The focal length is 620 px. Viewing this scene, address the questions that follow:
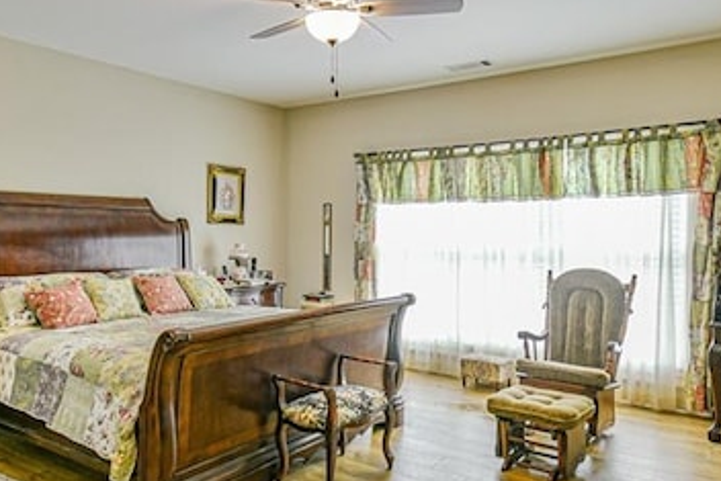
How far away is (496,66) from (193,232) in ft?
10.6

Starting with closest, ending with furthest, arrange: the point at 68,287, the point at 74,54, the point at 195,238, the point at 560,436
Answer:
the point at 560,436 → the point at 68,287 → the point at 74,54 → the point at 195,238

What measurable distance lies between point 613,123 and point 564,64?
66 cm

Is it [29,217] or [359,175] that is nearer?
[29,217]

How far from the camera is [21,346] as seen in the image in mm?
3471

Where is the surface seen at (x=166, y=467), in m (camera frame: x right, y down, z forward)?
(-0.87, 1.01, 2.70)

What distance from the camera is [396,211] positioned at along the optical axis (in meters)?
6.29

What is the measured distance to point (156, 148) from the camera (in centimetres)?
559

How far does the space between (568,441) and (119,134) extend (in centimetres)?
424

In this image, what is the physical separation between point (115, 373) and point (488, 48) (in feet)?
11.9

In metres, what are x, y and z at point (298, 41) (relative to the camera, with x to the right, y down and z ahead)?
(-0.48, -1.51, 4.65)

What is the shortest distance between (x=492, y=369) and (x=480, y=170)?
178 centimetres

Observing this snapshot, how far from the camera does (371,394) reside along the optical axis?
355 cm

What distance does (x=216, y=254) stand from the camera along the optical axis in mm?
6237

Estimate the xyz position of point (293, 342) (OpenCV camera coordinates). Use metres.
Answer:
(-0.38, 0.58, 3.45)

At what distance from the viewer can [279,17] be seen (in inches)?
165

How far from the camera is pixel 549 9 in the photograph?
4032mm

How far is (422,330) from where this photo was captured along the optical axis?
609 cm

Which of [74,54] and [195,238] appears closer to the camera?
[74,54]

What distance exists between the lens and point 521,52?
4974mm

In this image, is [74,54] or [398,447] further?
[74,54]

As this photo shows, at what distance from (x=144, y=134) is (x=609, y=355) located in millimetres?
4192

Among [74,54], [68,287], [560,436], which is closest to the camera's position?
[560,436]
